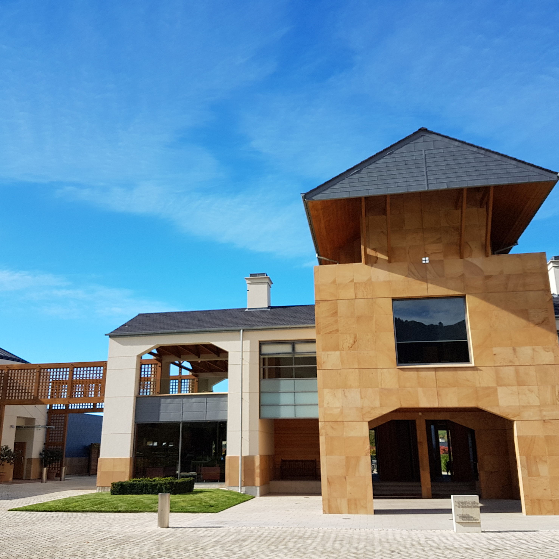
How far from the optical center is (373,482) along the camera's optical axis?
27.7 metres

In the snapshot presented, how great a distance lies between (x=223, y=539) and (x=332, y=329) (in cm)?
753

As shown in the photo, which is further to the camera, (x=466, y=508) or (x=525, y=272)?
(x=525, y=272)

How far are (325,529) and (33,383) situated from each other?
2111 centimetres

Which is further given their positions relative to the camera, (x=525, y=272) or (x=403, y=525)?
(x=525, y=272)

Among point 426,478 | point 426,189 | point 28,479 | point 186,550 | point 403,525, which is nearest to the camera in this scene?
point 186,550

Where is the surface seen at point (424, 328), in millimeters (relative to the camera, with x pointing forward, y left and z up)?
(17630, -4673, -1590)

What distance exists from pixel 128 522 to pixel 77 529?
1.53 m

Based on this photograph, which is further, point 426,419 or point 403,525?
point 426,419

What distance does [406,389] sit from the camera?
671 inches

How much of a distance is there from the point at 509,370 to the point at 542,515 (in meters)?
4.18

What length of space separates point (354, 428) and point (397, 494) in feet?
27.7

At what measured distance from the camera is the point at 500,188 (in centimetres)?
1761

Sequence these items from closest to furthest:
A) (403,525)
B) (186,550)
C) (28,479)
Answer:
(186,550) < (403,525) < (28,479)

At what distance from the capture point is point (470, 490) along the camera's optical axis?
24.1 metres

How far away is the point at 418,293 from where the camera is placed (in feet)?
58.5

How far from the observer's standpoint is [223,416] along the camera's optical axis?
24861 mm

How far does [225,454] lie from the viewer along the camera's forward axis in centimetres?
2439

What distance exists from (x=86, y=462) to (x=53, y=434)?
6.19m

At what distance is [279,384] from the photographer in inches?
961

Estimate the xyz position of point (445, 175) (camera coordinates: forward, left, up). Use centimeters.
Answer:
(1727, -525, 328)

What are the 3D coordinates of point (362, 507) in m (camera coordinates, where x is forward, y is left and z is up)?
(16.52, -2.50, -6.88)

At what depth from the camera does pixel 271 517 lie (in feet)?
54.7
